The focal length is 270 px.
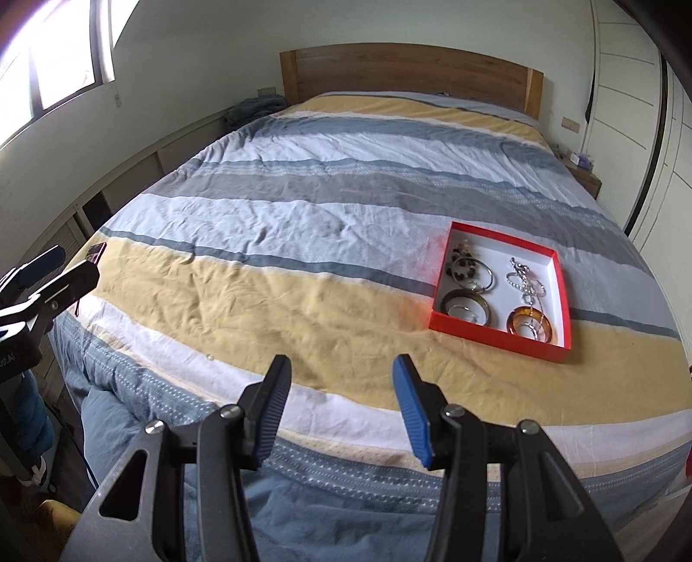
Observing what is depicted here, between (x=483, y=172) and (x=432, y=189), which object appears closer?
(x=432, y=189)

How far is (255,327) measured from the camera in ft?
1.090

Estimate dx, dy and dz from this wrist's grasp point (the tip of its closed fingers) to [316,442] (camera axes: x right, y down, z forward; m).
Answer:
(-0.026, 0.112, 0.102)

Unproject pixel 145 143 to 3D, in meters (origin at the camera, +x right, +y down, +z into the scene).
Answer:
(-1.158, -0.871, 1.053)

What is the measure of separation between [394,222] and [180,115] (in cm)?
171.3

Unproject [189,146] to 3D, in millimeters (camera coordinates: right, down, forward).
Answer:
(-1044, -994, 1400)

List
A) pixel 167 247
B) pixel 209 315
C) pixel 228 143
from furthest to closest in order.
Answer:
pixel 228 143
pixel 167 247
pixel 209 315

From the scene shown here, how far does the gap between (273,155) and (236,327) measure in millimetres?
692

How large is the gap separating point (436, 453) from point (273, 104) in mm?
2161

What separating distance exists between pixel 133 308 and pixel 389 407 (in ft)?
1.468

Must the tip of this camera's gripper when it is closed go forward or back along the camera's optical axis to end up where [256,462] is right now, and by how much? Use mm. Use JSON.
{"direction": "back", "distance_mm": 68}

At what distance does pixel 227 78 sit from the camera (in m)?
1.421

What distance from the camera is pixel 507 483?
48 millimetres

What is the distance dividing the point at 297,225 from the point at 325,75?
65.78 inches

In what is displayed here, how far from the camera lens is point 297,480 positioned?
8.10 inches

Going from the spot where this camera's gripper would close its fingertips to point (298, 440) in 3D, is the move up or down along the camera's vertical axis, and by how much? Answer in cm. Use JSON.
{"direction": "down", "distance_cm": 11.2}

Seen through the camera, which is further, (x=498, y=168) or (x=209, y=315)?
(x=498, y=168)

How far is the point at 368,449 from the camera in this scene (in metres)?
0.223

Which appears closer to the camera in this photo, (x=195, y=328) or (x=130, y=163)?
(x=195, y=328)

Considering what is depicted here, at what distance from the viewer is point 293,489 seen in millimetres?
200

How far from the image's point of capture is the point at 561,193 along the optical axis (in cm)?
60.1

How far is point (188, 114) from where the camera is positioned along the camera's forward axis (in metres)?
1.271

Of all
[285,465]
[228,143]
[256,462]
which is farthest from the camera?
[228,143]

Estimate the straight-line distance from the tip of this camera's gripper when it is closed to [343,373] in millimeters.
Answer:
169

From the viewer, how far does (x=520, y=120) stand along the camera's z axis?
103.9 cm

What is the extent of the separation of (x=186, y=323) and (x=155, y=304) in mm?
95

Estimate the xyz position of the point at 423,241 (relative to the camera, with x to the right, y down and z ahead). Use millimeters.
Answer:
(138, -86, 436)
